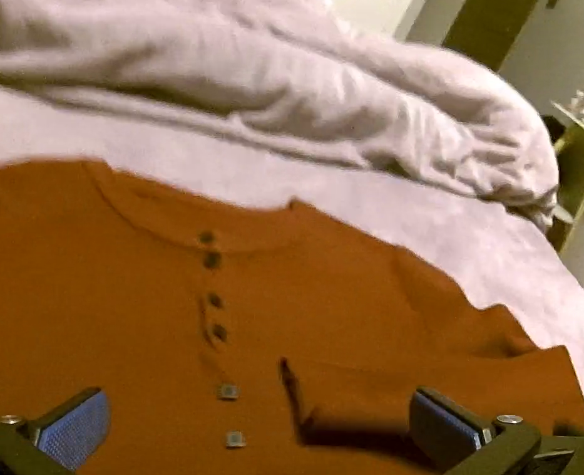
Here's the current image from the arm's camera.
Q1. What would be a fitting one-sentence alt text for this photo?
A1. A rust-orange buttoned top lies on a pale pinkish bed in front of a bunched-up blanket, with two gripper fingers at the bottom edge.

Q2. Work out how far the rumpled duvet at column 194, row 52 is from point column 444, row 447. (Unit: m) Roughly is fine.
A2. roughly 0.48 m

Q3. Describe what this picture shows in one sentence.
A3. A gripper's view of a rust-orange top with a buttoned neckline, laid out on a pale mauve bed with one sleeve folded across it and rumpled bedding behind.

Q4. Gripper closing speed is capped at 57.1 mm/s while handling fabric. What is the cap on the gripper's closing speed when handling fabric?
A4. 57.1 mm/s

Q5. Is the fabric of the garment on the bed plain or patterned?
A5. Plain, one solid colour

